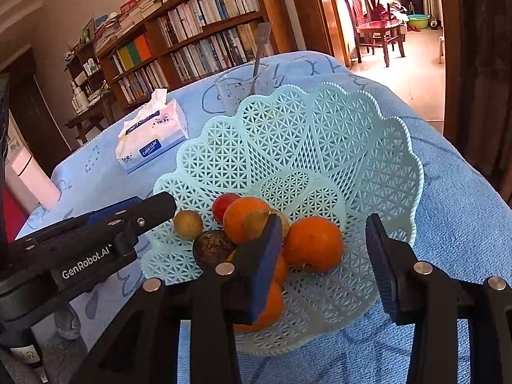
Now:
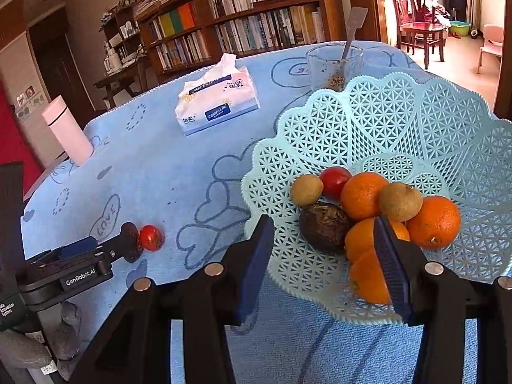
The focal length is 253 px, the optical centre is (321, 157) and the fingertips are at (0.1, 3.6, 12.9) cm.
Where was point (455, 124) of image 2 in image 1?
[349, 130]
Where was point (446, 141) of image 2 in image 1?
[342, 150]
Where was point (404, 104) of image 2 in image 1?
[297, 116]
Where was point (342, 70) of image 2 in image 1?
[253, 89]
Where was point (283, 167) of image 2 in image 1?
[184, 198]
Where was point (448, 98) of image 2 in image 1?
[338, 102]
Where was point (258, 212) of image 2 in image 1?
[158, 244]
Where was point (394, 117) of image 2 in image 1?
[289, 132]
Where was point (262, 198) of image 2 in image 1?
[163, 230]
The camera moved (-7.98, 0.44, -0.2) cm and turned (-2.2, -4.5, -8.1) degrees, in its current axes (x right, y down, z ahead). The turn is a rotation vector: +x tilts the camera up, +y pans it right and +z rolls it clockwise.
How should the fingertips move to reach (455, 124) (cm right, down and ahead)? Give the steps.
Same point in image 1: (349, 130)
Lens distortion: too large to triangulate
Depth by eye ≈ 20.6 cm
Right of the camera ≈ 12.3 cm
Down from the camera ≈ -3.0 cm
Offset = (right, down, depth) - fingertips = (12.3, -3.0, 20.6) - (0.1, 3.6, 12.9) = (12.2, -6.6, 7.7) cm
Between the fingers? no
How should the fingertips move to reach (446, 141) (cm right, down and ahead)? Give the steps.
Same point in image 1: (342, 150)
Lens distortion: too large to triangulate
Depth by eye ≈ 21.2 cm
Right of the camera ≈ 11.5 cm
Down from the camera ≈ -1.5 cm
Offset = (right, down, depth) - fingertips = (11.5, -1.5, 21.2) - (0.1, 3.6, 12.9) = (11.4, -5.1, 8.3) cm
Between the fingers? no
